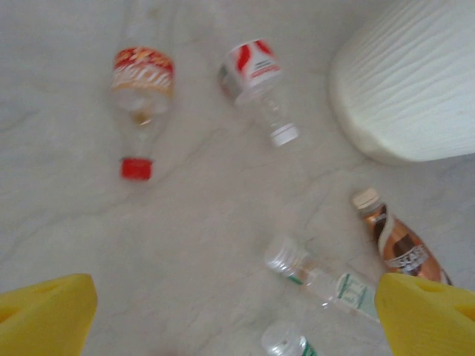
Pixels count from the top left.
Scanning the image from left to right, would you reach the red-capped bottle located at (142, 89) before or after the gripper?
before
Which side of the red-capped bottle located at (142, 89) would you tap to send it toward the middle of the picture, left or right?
left
